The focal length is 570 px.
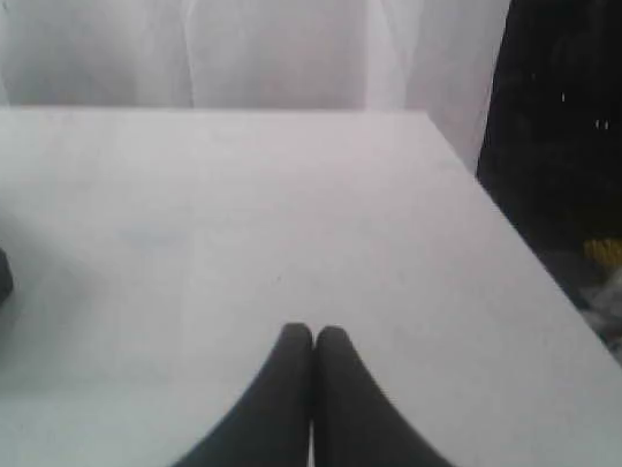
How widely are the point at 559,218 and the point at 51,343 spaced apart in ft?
6.497

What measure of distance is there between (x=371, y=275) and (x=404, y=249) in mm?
51

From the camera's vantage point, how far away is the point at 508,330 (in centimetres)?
41.4

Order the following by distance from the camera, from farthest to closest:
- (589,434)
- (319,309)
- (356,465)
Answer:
(319,309)
(589,434)
(356,465)

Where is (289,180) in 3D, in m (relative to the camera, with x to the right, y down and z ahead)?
(-0.023, -0.056, 0.601)

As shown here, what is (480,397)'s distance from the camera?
1.185 feet

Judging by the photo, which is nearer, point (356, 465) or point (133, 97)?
point (356, 465)

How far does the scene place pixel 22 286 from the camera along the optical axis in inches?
17.26

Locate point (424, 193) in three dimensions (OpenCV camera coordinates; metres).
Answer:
(0.117, -0.042, 0.586)

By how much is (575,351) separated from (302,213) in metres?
0.260

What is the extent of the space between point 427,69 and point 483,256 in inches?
13.69

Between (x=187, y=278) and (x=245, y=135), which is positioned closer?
(x=187, y=278)

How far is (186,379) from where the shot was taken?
36.6 centimetres

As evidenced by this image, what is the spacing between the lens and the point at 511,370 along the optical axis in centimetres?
38.1

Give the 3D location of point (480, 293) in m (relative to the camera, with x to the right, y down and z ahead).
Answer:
(0.134, 0.047, 0.449)

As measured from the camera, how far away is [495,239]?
51.7 centimetres

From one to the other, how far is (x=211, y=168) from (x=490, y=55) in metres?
0.400

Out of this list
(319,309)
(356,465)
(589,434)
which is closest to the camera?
(356,465)

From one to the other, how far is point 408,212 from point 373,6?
30.0 cm

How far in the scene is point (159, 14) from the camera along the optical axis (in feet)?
2.260

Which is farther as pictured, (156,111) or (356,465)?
(156,111)

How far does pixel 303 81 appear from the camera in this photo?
0.746m

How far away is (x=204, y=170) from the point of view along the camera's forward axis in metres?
0.616
